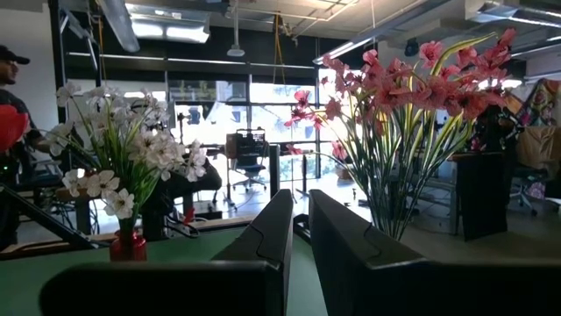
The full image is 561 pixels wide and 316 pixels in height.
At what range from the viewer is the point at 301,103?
0.382 m

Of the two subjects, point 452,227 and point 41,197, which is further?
point 452,227

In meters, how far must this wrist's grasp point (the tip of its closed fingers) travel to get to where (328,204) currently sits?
0.022

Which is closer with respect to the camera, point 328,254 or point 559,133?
point 328,254

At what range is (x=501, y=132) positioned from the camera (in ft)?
11.743

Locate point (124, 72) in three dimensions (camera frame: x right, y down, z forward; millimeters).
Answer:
(-2490, -1327, 4551)

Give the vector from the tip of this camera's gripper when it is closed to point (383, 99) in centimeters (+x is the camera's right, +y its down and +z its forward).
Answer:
(9.7, -7.6, 18.4)

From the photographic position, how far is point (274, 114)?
5.038 metres

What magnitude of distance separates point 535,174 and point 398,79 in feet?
16.780

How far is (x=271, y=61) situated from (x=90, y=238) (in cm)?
471.6

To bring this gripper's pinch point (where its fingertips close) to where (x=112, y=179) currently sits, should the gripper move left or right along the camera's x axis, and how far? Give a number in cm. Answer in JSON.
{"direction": "left", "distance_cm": 20.2}

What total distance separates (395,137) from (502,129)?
420.7 cm

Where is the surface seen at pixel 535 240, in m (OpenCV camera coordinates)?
(2.631, 0.872, 2.895)

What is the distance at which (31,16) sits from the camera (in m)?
3.449

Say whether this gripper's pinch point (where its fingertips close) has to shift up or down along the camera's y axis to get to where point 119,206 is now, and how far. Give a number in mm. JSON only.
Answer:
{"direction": "down", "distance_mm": 41}

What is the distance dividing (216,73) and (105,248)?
452.1 cm

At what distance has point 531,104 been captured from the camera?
3.840 meters

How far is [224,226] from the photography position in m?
0.834

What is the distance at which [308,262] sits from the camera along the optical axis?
599 millimetres

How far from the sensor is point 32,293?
1.614 ft

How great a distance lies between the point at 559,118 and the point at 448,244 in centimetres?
256.1

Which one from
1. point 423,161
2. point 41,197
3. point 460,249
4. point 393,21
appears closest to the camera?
point 423,161

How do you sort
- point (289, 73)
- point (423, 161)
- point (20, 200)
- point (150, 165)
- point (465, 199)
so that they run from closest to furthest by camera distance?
point (423, 161), point (150, 165), point (20, 200), point (465, 199), point (289, 73)

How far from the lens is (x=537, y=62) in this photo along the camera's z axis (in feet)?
14.806

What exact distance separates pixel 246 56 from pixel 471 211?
3951mm

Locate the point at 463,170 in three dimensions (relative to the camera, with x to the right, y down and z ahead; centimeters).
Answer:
(197.7, 16.7, 303.2)

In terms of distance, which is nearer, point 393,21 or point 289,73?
point 393,21
